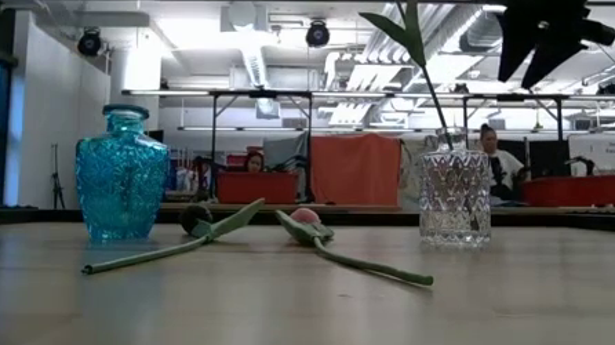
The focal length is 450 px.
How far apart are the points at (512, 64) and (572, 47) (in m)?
0.072
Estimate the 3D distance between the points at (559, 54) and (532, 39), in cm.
6.0
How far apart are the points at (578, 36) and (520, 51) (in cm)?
8.7
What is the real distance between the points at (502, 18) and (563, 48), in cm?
8.6
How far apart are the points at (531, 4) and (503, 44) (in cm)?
6.9
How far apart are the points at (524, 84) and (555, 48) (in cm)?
5.2
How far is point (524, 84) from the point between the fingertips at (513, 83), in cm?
1.9
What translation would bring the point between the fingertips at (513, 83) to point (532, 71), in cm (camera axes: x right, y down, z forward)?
2.4, -1.5, 0.0
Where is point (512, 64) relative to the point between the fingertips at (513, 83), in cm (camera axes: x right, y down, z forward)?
-1.6, -1.8, -3.0
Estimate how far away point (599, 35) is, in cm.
52.7
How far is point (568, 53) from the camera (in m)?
0.533
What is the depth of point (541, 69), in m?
0.552
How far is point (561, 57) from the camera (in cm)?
53.6
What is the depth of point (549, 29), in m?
0.558
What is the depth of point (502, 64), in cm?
54.5
